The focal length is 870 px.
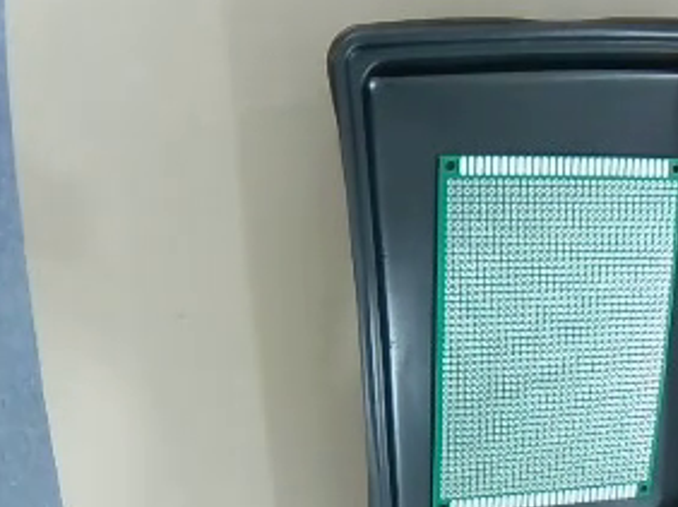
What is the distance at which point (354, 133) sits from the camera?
8.60 inches

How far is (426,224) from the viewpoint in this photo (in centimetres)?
25.6

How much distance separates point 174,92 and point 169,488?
0.125m

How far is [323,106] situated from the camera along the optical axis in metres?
0.249

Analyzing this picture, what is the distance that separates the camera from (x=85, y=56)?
0.239 meters

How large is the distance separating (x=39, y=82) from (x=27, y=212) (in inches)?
1.52

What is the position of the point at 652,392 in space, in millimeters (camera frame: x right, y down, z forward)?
(106, 45, 277)

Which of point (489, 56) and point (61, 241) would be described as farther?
point (61, 241)

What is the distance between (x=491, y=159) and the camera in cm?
25.4

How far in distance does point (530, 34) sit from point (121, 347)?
149 mm

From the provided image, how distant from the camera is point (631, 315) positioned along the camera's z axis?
0.270m

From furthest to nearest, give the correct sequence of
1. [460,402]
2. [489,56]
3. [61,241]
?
[460,402], [61,241], [489,56]

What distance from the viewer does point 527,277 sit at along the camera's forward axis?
0.263m

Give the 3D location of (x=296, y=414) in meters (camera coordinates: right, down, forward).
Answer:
(-0.013, 0.050, 0.269)

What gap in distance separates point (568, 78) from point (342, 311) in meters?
0.098

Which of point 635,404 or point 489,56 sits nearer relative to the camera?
point 489,56

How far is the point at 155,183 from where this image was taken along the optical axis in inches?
9.80

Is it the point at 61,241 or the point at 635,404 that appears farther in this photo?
the point at 635,404

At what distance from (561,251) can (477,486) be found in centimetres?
8.3

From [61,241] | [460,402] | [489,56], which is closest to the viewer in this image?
[489,56]

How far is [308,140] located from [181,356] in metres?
0.076

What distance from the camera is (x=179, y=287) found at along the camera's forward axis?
0.840 feet

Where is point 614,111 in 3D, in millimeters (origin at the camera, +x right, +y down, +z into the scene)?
(83, -45, 253)
